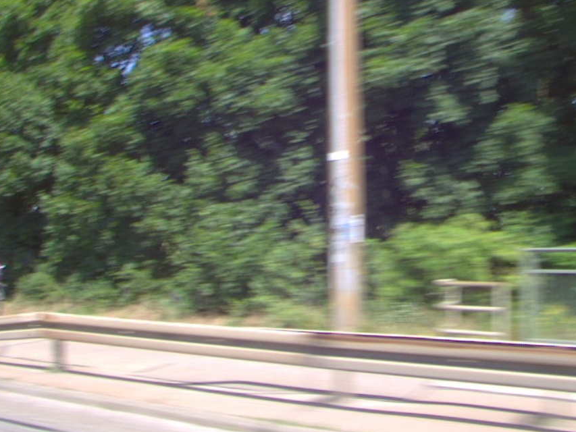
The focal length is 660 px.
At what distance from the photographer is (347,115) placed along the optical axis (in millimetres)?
10730

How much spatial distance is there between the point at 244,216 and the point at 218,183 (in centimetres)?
105

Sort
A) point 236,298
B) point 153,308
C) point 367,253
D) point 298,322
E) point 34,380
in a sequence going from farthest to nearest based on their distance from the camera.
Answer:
point 153,308 > point 236,298 > point 367,253 > point 298,322 > point 34,380

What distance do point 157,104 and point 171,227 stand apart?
7.68 feet

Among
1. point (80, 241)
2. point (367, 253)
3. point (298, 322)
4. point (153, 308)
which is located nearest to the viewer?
point (298, 322)

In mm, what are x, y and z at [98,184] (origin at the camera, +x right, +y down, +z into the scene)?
(-3831, -607, 13847)

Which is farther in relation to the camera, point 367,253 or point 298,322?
point 367,253

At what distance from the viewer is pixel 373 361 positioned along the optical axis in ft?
18.8

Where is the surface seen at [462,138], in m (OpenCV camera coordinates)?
(3.12, -1.33, 11.74)

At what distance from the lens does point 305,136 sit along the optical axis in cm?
1286

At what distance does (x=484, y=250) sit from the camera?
10.7 meters

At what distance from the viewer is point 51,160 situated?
606 inches

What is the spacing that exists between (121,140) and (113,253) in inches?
89.5

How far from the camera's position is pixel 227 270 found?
1205cm

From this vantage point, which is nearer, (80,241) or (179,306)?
(179,306)

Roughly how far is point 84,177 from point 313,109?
17.0ft

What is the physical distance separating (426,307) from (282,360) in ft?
16.8

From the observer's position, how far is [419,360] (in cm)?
550

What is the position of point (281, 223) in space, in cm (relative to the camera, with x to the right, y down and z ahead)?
(-12, 13, 1265)

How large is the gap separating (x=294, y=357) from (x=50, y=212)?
10.3 meters

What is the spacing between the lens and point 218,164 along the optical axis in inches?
520

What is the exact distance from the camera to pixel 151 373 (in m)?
8.16

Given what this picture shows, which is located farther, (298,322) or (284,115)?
(284,115)
